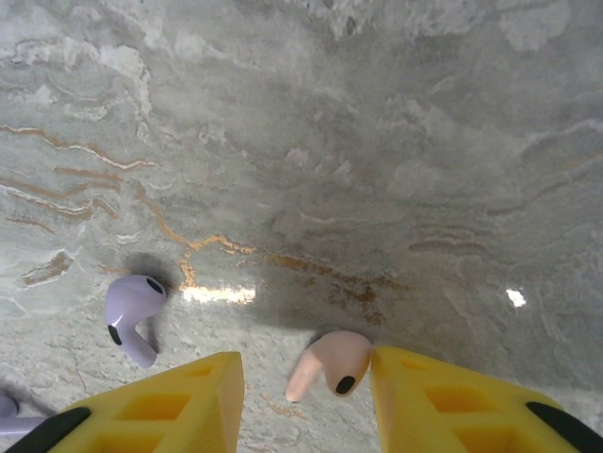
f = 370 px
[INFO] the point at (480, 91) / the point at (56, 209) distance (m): 0.12
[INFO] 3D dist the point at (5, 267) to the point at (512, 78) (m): 0.16
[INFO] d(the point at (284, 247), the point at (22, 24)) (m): 0.09
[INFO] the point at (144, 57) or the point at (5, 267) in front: point at (144, 57)
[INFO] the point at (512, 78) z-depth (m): 0.07
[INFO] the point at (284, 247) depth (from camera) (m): 0.10
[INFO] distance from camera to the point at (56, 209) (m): 0.11
